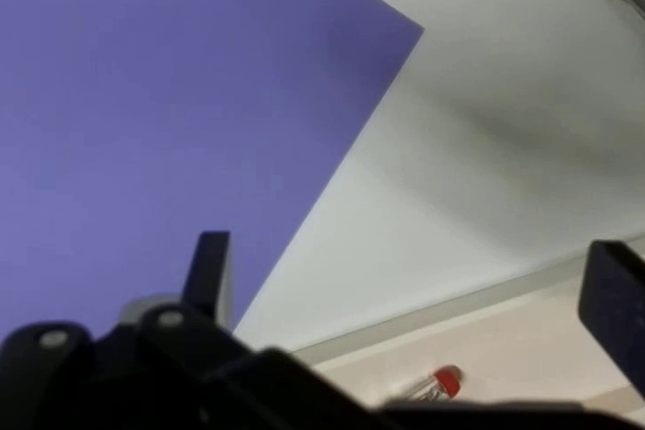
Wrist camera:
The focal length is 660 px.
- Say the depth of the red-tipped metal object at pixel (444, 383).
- Close to 385 millimeters.
